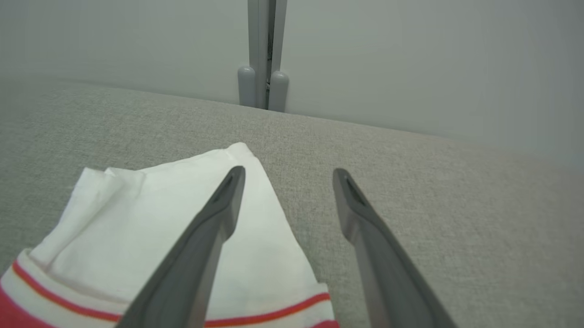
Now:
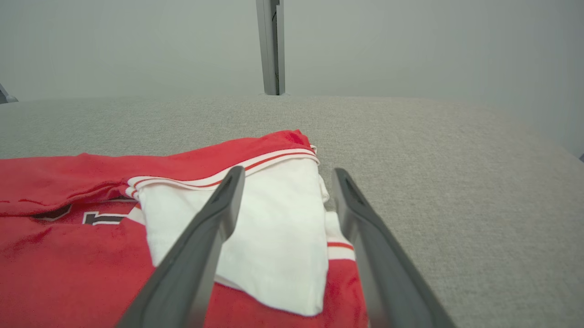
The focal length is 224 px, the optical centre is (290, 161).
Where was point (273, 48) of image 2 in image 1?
out of view
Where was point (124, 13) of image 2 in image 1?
out of view
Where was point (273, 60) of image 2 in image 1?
[267, 19]
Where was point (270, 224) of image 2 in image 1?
out of view
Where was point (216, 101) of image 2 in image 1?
[141, 144]
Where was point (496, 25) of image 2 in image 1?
out of view
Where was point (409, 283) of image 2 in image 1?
on the gripper
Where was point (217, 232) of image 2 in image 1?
on the gripper
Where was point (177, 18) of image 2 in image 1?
out of view
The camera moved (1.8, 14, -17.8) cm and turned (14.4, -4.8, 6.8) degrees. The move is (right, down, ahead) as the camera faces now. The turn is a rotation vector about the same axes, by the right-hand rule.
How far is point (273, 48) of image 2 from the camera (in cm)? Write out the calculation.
Match in image 1: out of view, so can't triangulate
Depth by eye ≈ 60.4 cm
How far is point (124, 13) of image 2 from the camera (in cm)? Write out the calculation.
Match in image 1: out of view, so can't triangulate
Depth by eye ≈ 56.6 cm
